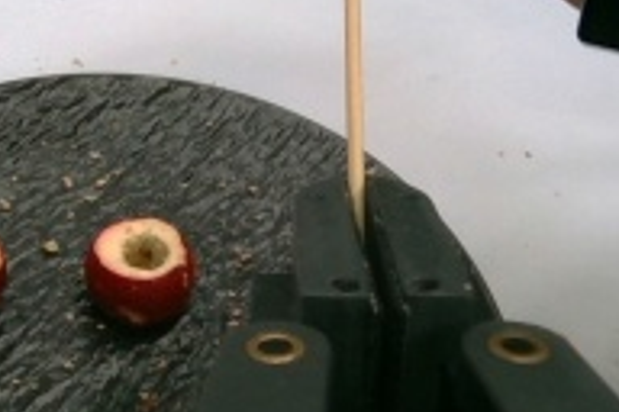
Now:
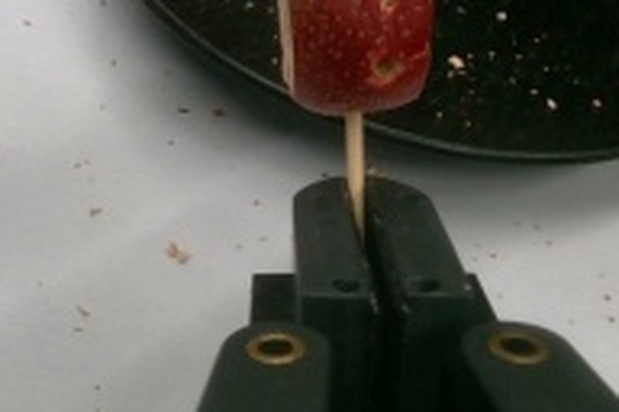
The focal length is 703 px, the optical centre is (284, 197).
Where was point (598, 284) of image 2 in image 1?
out of view
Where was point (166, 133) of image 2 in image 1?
out of view
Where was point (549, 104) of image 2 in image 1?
out of view
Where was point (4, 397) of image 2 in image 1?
out of view
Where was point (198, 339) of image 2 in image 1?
out of view
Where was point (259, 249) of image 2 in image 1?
out of view
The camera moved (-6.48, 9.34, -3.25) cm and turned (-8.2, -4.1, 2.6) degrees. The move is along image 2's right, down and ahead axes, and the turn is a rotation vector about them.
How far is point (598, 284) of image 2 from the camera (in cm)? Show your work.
Match in image 1: out of view, so can't triangulate
Estimated depth: about 17.5 cm
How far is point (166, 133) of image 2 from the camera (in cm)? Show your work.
Match in image 1: out of view, so can't triangulate
Estimated depth: about 18.1 cm
